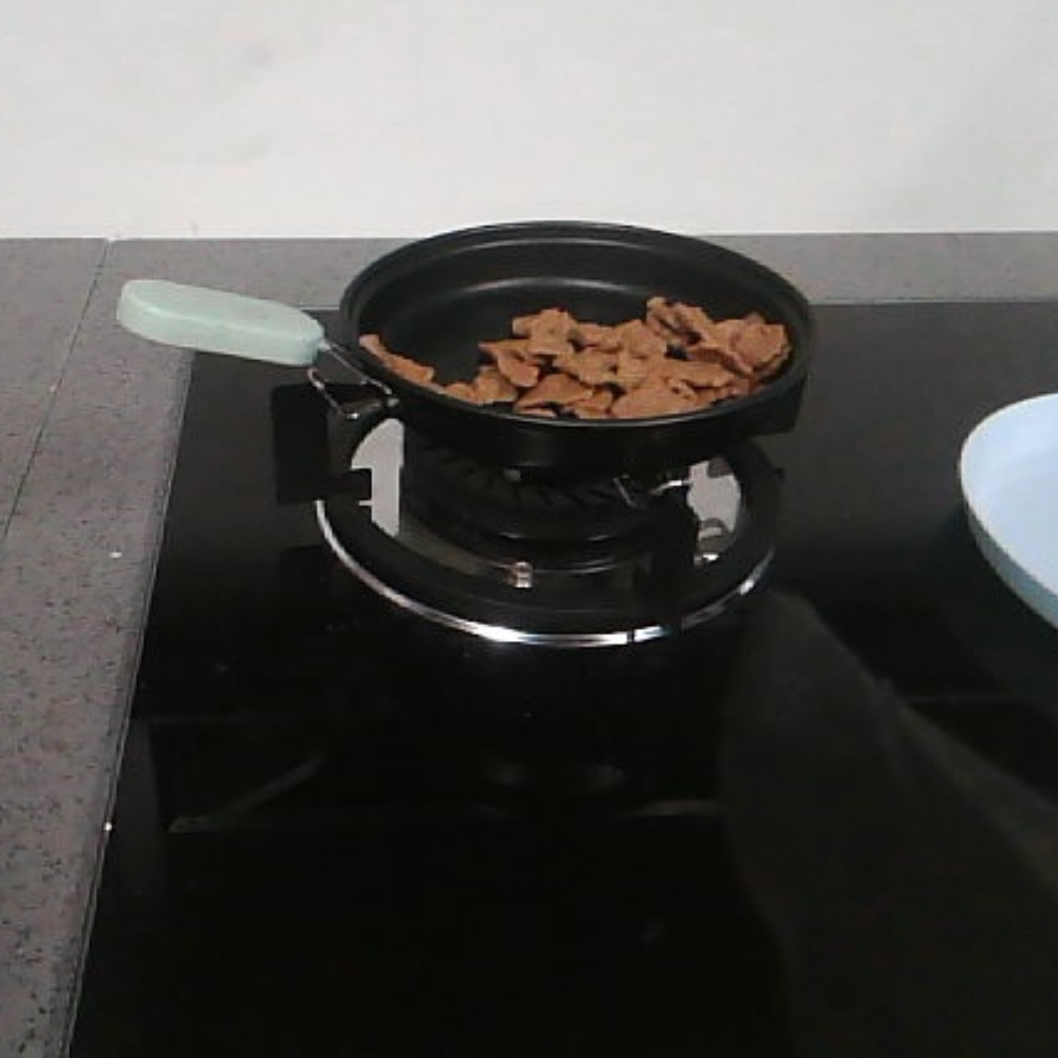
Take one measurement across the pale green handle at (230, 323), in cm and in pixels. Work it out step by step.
Physical size: about 6.4 cm
Edges: (117, 303), (322, 340)
Apparent size = sqrt((322 - 117)^2 + (340 - 303)^2) = 208 px
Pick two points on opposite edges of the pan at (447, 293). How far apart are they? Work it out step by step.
Physical size: about 19.7 cm
Edges: (204, 351), (811, 351)
Apparent size = 811 - 204 = 607 px
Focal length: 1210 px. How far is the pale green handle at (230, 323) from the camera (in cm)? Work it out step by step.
Depth = focal length * physical size / apparent size = 1210 * 6.4 / 208 = 37.2 cm
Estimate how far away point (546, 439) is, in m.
0.363
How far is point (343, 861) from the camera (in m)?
0.336
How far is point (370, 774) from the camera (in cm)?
36.2
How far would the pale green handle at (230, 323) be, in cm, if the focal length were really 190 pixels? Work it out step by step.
Depth = focal length * physical size / apparent size = 190 * 6.4 / 208 = 5.8 cm
